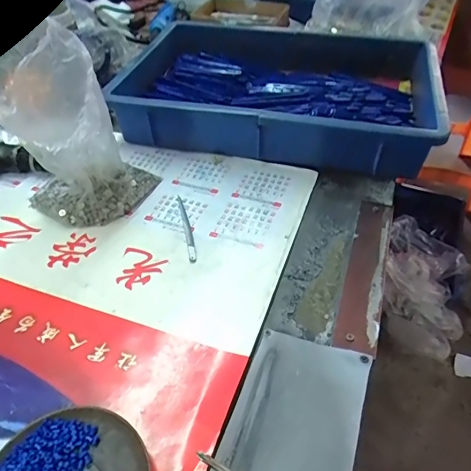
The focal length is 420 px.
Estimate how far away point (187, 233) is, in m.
0.467
